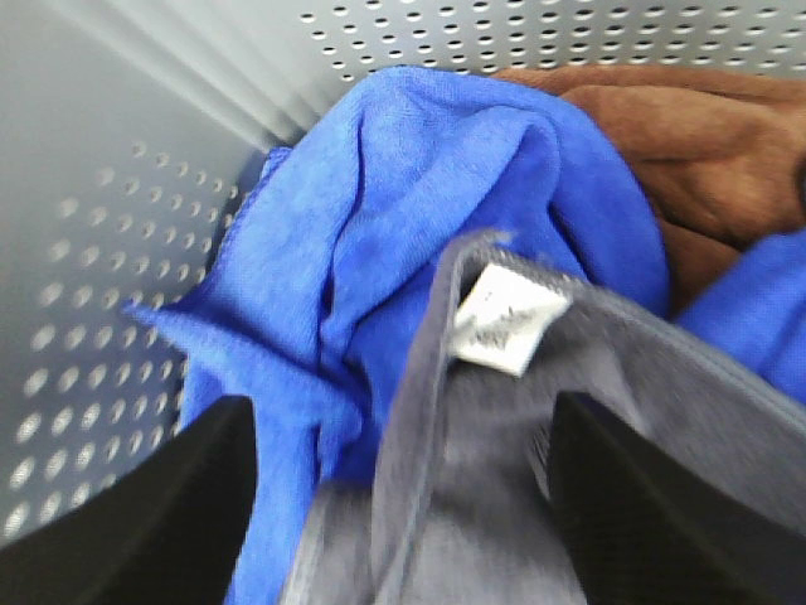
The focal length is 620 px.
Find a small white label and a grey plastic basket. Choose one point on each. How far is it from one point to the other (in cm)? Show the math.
Small white label: pixel (504, 323), depth ~ 17.0 cm
Grey plastic basket: pixel (113, 190), depth ~ 16.3 cm
Gap across the image ~ 10.9 cm
Depth gap = 17.0 - 16.3 = 0.7 cm
Distance = sqrt(gap across the image**2 + depth gap**2) = sqrt(10.9**2 + 0.7**2) = 10.9 cm
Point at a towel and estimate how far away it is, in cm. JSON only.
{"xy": [504, 454], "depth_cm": 16.5}
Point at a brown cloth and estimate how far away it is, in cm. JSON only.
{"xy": [680, 140], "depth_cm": 20.9}
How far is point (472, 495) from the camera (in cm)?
16.2
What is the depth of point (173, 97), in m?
0.182
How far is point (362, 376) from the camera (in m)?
0.191
